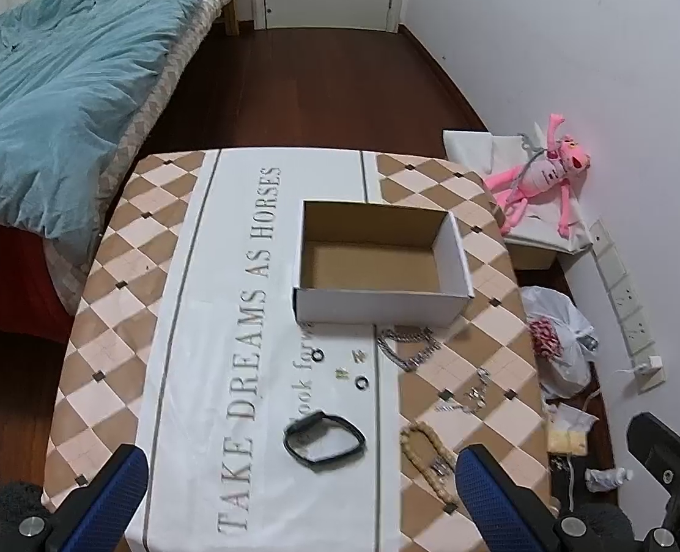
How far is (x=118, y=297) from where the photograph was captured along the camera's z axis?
1.326ft

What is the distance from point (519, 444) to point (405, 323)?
0.630 ft

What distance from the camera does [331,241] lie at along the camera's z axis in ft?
1.560

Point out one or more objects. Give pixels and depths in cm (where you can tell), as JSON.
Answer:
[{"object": "table", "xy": [100, 351], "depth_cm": 36.2}, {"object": "open cardboard box", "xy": [379, 263], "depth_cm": 46.5}, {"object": "blue quilt", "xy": [10, 135], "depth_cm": 36.2}, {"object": "black band", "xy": [324, 441]}]

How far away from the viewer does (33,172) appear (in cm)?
37.7

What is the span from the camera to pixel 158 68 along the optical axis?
700 mm

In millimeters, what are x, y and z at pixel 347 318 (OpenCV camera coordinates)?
(8, 46, 406)

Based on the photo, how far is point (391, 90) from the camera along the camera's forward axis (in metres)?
1.634

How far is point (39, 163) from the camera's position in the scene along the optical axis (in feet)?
1.258

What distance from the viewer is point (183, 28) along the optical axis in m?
0.857

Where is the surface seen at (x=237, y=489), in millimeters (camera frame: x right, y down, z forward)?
(-94, 200, 302)

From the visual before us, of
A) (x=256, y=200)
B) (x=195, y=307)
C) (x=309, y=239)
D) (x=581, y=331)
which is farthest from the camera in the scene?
(x=581, y=331)

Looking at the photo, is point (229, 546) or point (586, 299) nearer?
point (229, 546)

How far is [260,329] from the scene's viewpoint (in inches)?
15.78

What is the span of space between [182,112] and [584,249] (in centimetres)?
155.6

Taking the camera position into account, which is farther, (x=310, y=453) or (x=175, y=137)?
(x=175, y=137)

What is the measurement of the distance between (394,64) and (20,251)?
1972mm

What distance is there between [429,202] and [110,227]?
18.30 inches
